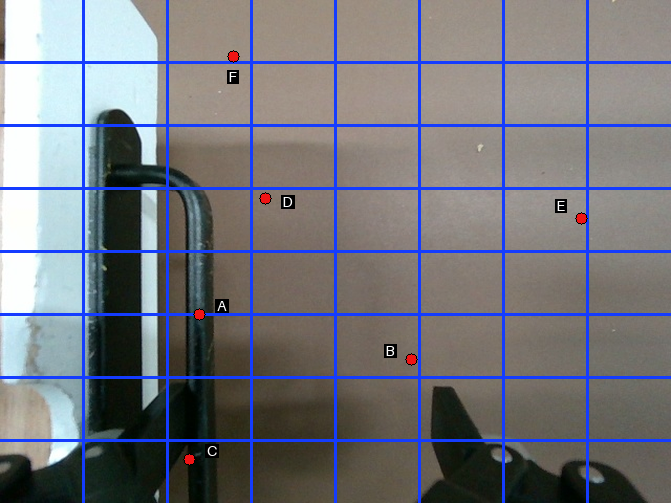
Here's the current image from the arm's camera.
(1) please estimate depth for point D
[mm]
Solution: In camera coordinates, point D has a depth of 297 mm.
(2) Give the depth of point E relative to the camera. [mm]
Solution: The camera sees point E at a depth of 295 mm.
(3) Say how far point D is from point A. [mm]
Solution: Straight-line distance, point D to point A: 165 mm.
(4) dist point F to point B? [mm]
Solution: The actual distance between point F and point B is close to 259 mm.
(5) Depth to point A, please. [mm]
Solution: The picture puts point A at a depth of 145 mm.
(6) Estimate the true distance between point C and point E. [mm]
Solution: The direct distance between point C and point E works out to 294 mm.
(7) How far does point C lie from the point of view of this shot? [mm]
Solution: From the viewpoint of this photo, point C is 142 mm away.
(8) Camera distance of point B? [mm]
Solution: Point B sits 290 mm from the camera.
